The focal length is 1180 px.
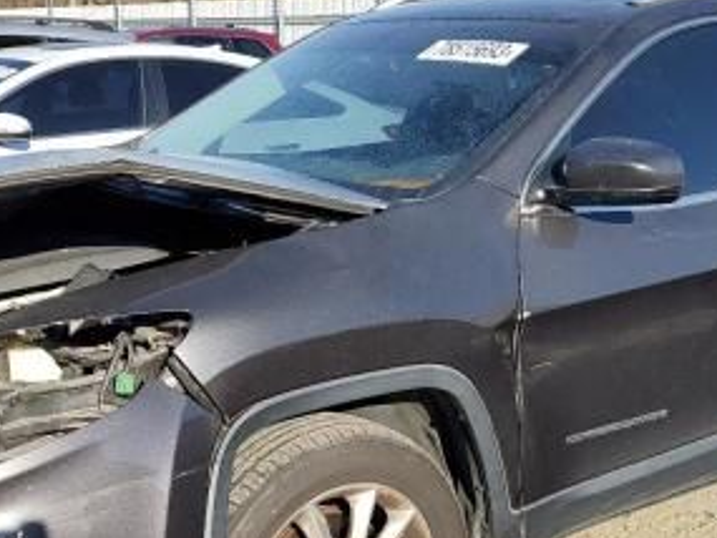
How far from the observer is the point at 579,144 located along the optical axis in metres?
3.20

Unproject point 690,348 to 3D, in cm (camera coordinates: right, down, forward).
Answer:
(97, 23, 342)

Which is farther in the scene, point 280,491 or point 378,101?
point 378,101

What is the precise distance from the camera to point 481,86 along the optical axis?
346 centimetres

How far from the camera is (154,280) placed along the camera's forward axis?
2667 millimetres

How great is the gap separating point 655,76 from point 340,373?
143cm

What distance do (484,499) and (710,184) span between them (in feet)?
3.99

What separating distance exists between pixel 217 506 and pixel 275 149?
147 cm

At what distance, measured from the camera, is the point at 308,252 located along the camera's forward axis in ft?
9.18

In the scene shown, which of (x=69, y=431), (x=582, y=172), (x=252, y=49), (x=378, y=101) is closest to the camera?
(x=69, y=431)

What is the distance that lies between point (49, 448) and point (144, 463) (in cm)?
19

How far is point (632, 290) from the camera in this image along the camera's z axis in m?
3.26

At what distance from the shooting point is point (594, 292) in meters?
3.18

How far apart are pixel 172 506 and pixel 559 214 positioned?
133 cm

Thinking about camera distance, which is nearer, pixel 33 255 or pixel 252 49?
pixel 33 255

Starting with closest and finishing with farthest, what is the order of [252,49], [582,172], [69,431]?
[69,431], [582,172], [252,49]

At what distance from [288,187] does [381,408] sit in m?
0.61

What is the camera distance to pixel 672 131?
3494 mm

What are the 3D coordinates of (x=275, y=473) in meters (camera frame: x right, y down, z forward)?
(-0.19, 0.46, 2.65)

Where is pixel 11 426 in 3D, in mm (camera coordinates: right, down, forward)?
(-728, 331, 2478)

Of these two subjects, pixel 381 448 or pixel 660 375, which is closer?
pixel 381 448

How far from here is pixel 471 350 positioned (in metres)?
2.95

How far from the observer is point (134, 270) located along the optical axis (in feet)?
9.77
